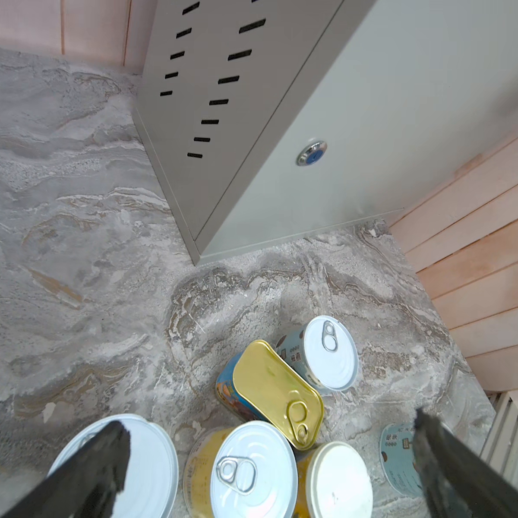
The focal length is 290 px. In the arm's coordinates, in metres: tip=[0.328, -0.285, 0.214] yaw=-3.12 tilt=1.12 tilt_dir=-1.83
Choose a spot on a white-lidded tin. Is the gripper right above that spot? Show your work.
White-lidded tin: pixel (318, 351)
Going straight down, the gripper lands at: (162, 454)
Gap right in the picture ≈ 0.144 m
Gap up in the picture ≈ 0.087 m
Picture right, in the arm's axes = (cos(yaw), sin(yaw)) = (cos(-3.12), sin(-3.12)) = (-1.000, -0.022)
Picture up, in the arm's axes = (-sin(yaw), cos(yaw)) = (0.022, -1.000)
Move = gap right × picture right + gap up × picture up = 0.144 × (-1.000, -0.022) + 0.087 × (0.022, -1.000) = (-0.142, -0.090) m
New position = tip + move = (0.328, -0.285) + (-0.142, -0.090) = (0.186, -0.375) m
Length of the move = √((-0.142)² + (-0.090)²) = 0.168 m
Lined up (within 0.02 m)? 0.168 ≥ 0.02, so no
